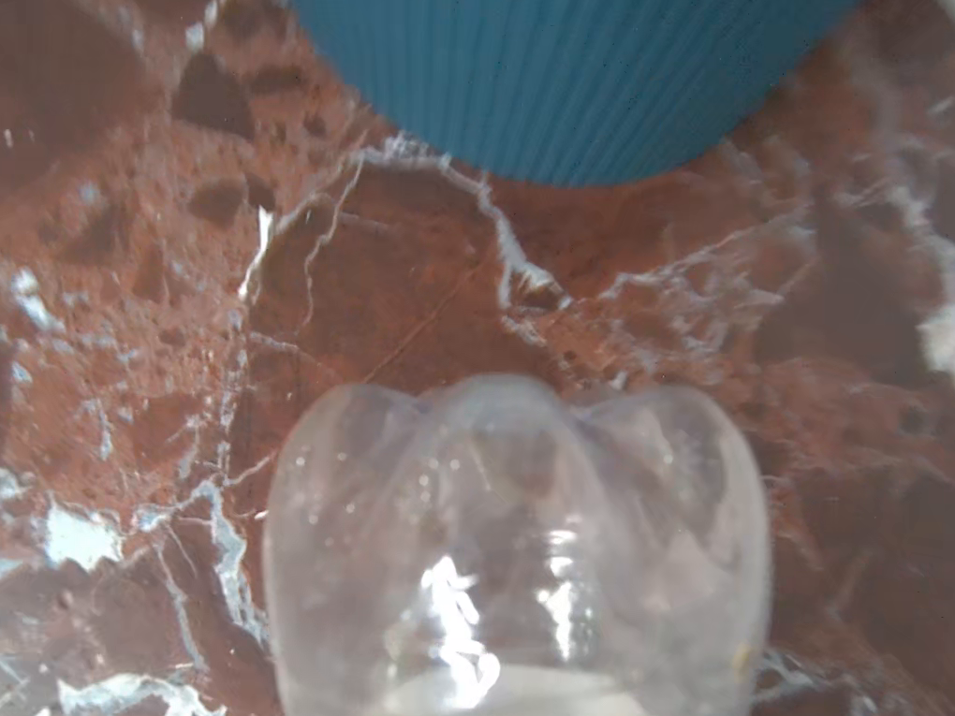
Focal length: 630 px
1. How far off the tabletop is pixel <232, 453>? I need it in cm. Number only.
0.0
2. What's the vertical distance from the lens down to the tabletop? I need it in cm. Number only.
19.2
